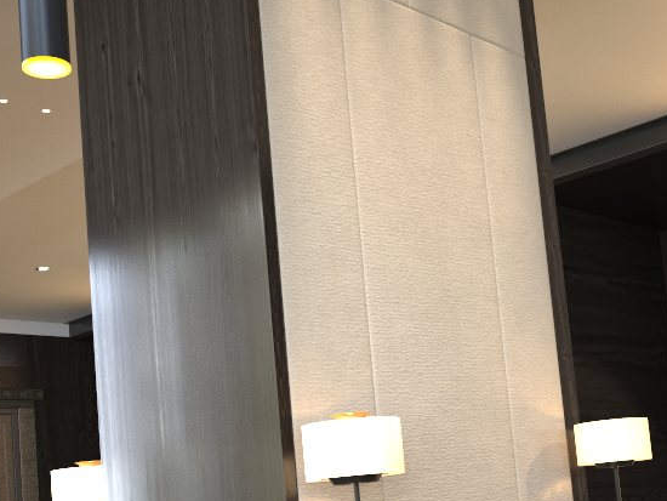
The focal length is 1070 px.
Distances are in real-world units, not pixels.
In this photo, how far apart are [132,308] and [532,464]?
2086mm

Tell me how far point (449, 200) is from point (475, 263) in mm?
337

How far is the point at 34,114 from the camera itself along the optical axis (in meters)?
8.52

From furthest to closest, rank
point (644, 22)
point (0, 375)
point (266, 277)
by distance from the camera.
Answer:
point (0, 375)
point (644, 22)
point (266, 277)

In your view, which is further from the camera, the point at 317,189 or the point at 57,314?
the point at 57,314

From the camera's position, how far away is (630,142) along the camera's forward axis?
10366 mm

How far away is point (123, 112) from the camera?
5157 mm

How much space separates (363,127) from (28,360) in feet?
42.4

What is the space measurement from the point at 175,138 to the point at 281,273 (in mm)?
867

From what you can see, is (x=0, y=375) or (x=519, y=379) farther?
(x=0, y=375)

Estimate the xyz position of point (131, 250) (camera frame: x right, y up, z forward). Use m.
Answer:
(-0.91, -0.01, 5.00)

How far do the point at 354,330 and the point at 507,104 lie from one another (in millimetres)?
1851

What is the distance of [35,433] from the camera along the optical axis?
16490mm

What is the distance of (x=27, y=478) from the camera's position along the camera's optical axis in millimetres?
16204

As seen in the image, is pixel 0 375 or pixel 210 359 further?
pixel 0 375

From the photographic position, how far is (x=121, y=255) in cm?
505

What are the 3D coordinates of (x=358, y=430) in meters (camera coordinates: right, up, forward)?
(0.09, -0.65, 3.85)

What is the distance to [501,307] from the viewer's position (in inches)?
212

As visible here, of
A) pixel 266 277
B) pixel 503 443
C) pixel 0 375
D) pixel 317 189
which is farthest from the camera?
pixel 0 375

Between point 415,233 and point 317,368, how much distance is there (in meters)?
0.96

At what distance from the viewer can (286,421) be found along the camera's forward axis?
4.21 metres

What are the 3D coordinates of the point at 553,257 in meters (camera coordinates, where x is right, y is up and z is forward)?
(1.20, -0.03, 5.80)

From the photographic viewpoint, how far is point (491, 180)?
556 centimetres
